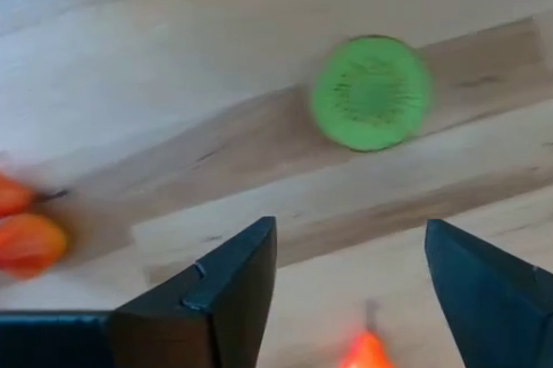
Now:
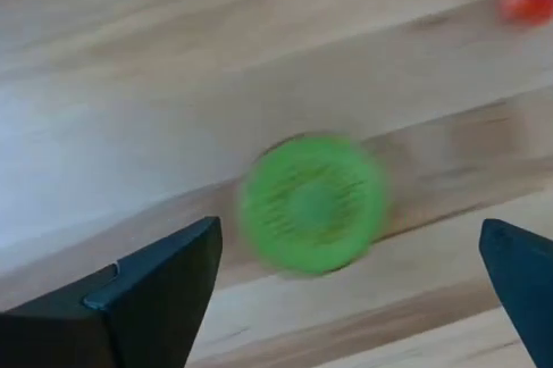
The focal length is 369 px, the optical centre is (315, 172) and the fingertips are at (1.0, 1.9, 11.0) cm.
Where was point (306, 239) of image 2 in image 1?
[365, 121]
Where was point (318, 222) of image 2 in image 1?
[375, 107]
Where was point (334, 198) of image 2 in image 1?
[389, 90]
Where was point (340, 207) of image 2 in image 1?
[393, 98]
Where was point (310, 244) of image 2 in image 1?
[369, 126]
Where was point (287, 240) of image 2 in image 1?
[351, 121]
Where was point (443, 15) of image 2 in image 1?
out of view
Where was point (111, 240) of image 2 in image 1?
[198, 136]
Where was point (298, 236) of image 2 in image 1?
[359, 118]
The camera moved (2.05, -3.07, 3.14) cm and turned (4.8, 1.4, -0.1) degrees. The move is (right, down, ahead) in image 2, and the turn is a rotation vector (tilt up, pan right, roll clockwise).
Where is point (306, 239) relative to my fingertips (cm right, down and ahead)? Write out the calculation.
Same point in image 1: (365, 121)
Lens distortion: small
Corrected for the turn = (365, 121) rotated by (-4.8, -1.4, 0.1) degrees = (356, 152)
Shift in y = 152 - 239 = -87 px
Pixels from centre = 152 - 172 = -20 px
Depth = (focal length * move down - pixels from centre * move ahead) / shift = (369 * (-3.07) - (-20) * 3.14) / (-87) = (-1132.83 - (-62.8)) / (-87) = -1070.03 / (-87) = 12.3 cm
Right of the camera = (x - centre x) * depth / focal length = (306 - 315) * 12.3 / 369 = -0.3 cm
Down from the camera = (y - centre y) * depth / focal length = (239 - 172) * 12.3 / 369 = 2.2 cm
Offset = (right, down, depth) - fingertips = (-0.3, 2.2, 12.3) - (1.0, 1.9, 11.0) = (-1.3, 0.3, 1.3) cm
If I closed now, would that point be between the fingertips? maybe
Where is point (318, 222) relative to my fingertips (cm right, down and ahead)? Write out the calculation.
Same point in image 1: (375, 107)
Lens distortion: small
Corrected for the turn = (375, 107) rotated by (-4.8, -1.4, 0.1) degrees = (365, 139)
Shift in y = 139 - 222 = -83 px
Pixels from centre = 139 - 172 = -33 px
Depth = (focal length * move down - pixels from centre * move ahead) / shift = (369 * (-3.07) - (-33) * 3.14) / (-83) = (-1132.83 - (-103.62)) / (-83) = -1029.21 / (-83) = 12.4 cm
Right of the camera = (x - centre x) * depth / focal length = (318 - 315) * 12.4 / 369 = 0.1 cm
Down from the camera = (y - centre y) * depth / focal length = (222 - 172) * 12.4 / 369 = 1.7 cm
Offset = (right, down, depth) - fingertips = (0.1, 1.7, 12.4) - (1.0, 1.9, 11.0) = (-0.9, -0.2, 1.4) cm
If I closed now, would that point be between the fingertips? maybe
